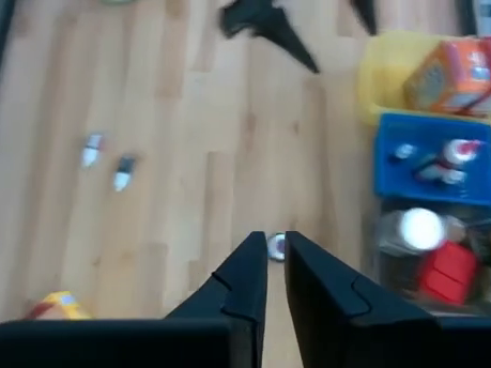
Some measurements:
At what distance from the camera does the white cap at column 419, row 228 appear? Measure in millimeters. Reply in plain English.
The distance from the camera to the white cap at column 419, row 228 is 374 millimetres.
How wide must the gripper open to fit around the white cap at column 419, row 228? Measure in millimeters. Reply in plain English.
The true width of the white cap at column 419, row 228 is 52 millimetres.
